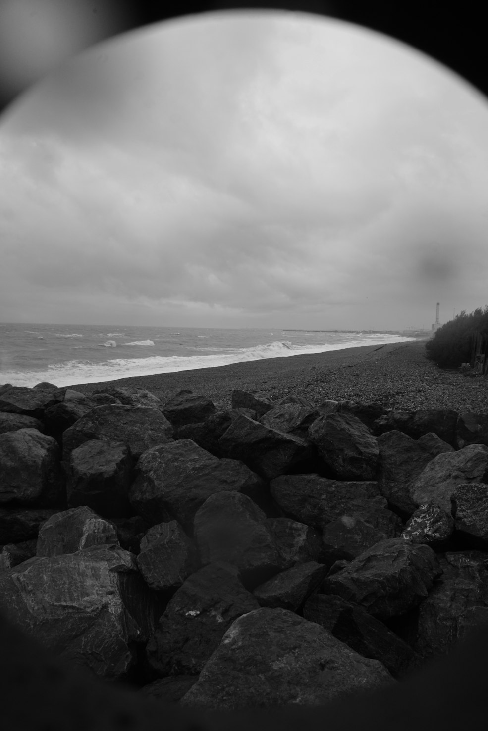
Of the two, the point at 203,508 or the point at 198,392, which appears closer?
the point at 203,508

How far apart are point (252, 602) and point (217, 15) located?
3.54 m

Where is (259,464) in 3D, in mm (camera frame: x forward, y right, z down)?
(4728, 181, 1139)

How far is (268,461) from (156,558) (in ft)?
5.67

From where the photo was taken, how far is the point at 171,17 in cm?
191

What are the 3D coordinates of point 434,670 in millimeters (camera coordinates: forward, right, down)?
(1217, 562, 900)

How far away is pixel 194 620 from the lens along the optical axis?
288 cm

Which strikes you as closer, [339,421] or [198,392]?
[339,421]

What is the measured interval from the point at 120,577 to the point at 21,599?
66 centimetres

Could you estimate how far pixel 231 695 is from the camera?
2029mm

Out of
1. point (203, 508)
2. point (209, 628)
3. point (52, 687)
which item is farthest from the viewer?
point (203, 508)

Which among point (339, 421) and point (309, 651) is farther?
point (339, 421)

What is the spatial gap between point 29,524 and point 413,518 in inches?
155

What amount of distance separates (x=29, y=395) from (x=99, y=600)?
15.8 feet

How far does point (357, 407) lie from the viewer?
6.42 meters

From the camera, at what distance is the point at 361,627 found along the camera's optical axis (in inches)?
105

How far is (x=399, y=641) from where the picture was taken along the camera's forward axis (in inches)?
103

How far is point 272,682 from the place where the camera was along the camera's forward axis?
2.06 m

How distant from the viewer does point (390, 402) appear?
386 inches

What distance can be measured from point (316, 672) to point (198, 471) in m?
2.40

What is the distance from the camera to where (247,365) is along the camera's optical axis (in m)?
27.3

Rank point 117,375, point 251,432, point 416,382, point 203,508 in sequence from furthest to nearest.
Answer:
point 117,375 → point 416,382 → point 251,432 → point 203,508

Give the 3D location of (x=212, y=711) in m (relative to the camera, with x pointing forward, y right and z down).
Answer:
(1.91, -0.14, 1.60)
